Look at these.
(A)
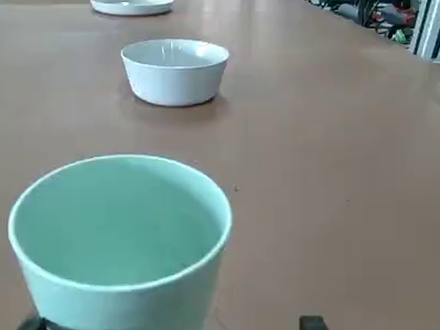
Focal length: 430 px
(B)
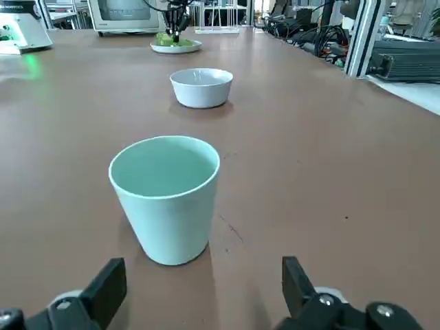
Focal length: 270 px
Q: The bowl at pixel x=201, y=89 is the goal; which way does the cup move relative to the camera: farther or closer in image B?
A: Farther.
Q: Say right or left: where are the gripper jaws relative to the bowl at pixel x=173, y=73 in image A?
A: Right.
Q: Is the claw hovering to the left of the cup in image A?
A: No.
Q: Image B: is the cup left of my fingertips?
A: Yes.
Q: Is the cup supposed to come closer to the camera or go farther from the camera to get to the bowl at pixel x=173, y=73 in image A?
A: Farther.
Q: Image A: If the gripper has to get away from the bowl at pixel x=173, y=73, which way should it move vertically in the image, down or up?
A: Down.
